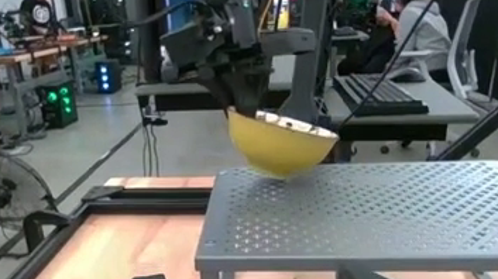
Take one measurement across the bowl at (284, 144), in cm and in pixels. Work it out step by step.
True size ≈ 10.0 cm
Edges: (229, 132), (324, 160)
Size in pixels = √((324 - 229)² + (160 - 132)²) = 99 px
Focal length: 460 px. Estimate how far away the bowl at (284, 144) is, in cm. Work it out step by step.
Distance = focal length · true size / size in pixels = 460 · 10.0 / 99 = 46.5 cm
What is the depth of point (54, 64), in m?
5.221
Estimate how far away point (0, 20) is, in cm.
445.4
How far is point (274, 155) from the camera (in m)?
0.451
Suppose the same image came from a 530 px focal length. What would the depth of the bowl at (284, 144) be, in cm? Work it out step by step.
Distance = focal length · true size / size in pixels = 530 · 10.0 / 99 = 53.5 cm
